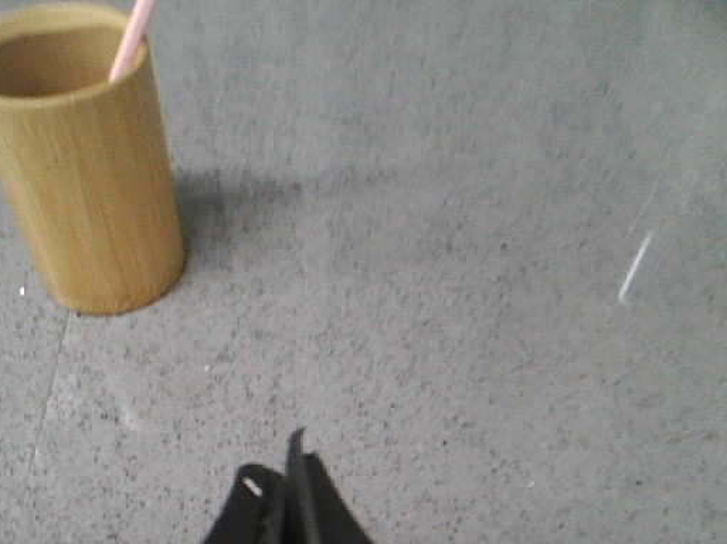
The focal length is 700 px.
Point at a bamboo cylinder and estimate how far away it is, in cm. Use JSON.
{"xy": [72, 142], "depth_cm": 28.4}
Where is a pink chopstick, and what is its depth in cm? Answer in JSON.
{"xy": [136, 29], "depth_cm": 28.8}
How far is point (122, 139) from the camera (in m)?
0.294
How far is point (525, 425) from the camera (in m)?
0.320
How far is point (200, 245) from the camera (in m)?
0.400
